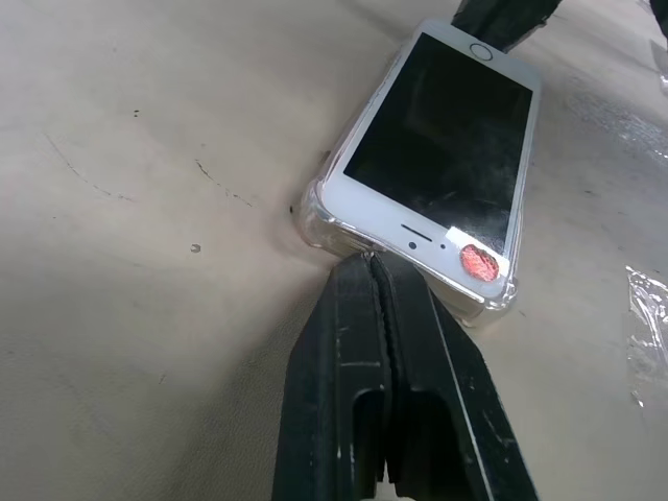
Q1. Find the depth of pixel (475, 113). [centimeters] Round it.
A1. The depth is 14 cm.

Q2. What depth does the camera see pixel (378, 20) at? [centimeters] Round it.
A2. Estimated at 18 cm.

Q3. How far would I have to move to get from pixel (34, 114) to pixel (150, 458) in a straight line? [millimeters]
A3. Best guess: 86 mm.

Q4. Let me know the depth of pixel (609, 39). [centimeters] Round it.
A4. Pixel (609, 39) sits about 29 cm away.

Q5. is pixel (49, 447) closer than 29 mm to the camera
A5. no

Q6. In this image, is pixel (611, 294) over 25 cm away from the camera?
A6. no

